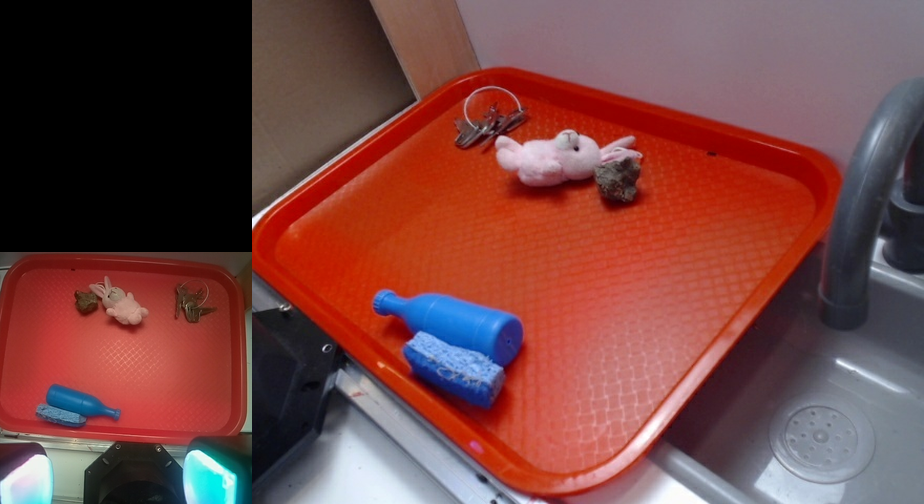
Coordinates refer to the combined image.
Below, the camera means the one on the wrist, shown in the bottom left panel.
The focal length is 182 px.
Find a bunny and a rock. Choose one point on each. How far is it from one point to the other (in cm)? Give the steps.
Bunny: pixel (122, 304), depth ≈ 27.1 cm
Rock: pixel (86, 301), depth ≈ 27.9 cm
Offset in the image plane ≈ 5.7 cm
Depth offset = 27.9 - 27.1 = 0.8 cm
Total distance = √(offset in the image plane² + depth offset²) = √(5.7² + 0.8²) = 5.8 cm
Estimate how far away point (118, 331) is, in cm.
29.9
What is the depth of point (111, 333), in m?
0.299
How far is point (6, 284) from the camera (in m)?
0.298
